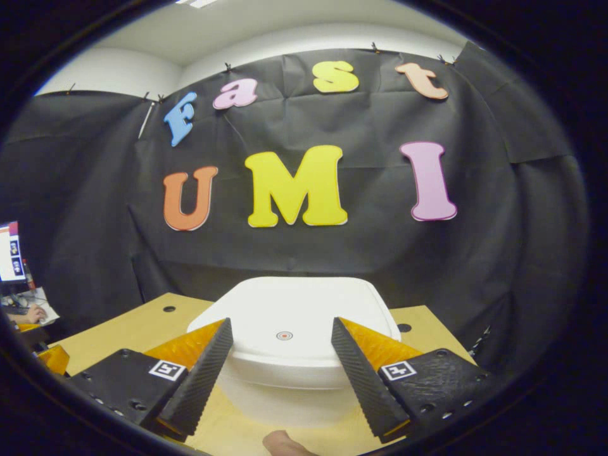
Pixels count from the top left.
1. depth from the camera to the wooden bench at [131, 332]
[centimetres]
40.1 centimetres
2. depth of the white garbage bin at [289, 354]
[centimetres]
12.8 centimetres
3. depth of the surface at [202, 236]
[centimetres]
76.2 centimetres
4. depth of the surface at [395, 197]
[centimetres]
60.7 centimetres
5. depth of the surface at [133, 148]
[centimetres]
75.6 centimetres
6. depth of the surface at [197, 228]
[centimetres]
76.6 centimetres
